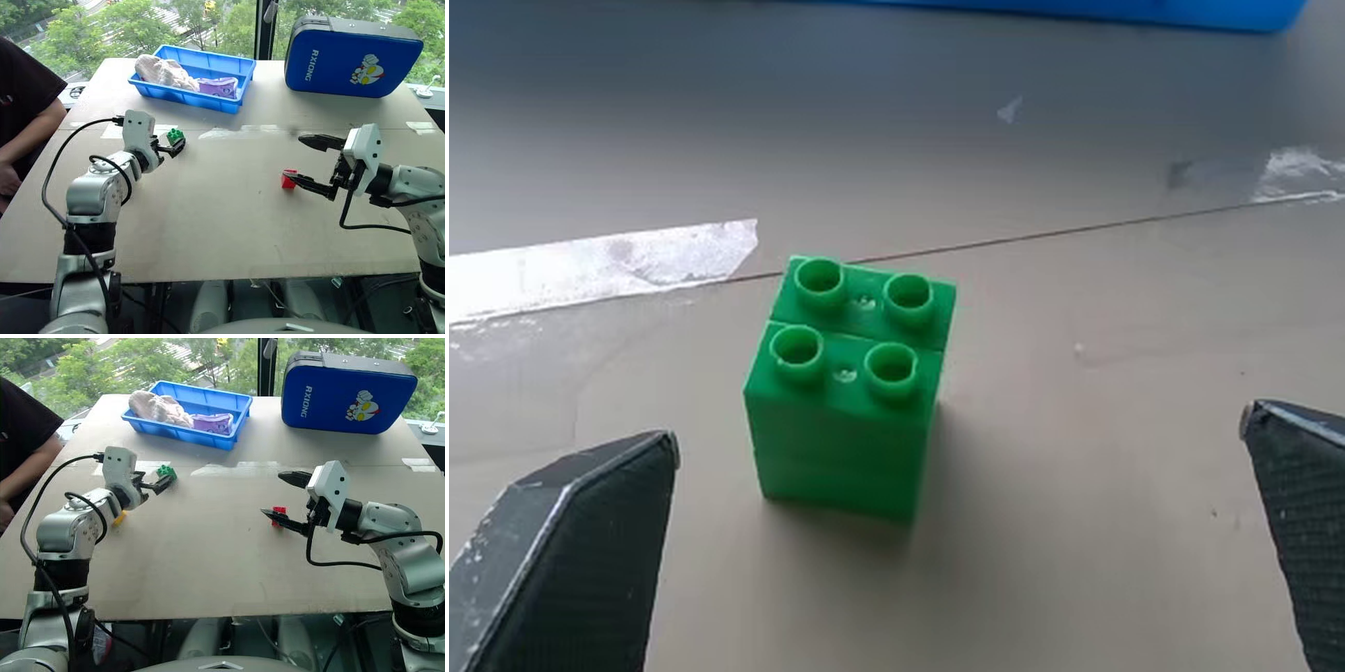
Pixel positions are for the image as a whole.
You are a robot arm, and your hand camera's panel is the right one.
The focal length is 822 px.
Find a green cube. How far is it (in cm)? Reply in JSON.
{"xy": [849, 387], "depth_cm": 12.4}
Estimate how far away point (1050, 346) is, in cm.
17.7
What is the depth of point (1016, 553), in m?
0.15
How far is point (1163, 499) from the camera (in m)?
0.15
